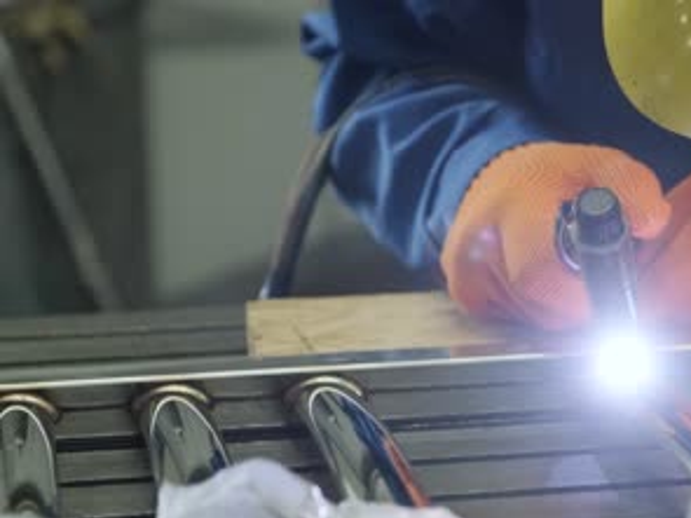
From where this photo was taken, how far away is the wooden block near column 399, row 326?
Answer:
1.463 m
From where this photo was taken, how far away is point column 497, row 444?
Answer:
1.271 m
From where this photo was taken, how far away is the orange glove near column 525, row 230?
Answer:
1.404 m
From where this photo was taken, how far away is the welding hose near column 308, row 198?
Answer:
1.766 m
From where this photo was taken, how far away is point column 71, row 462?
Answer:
1.251 m
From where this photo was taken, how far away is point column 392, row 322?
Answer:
1.471 m
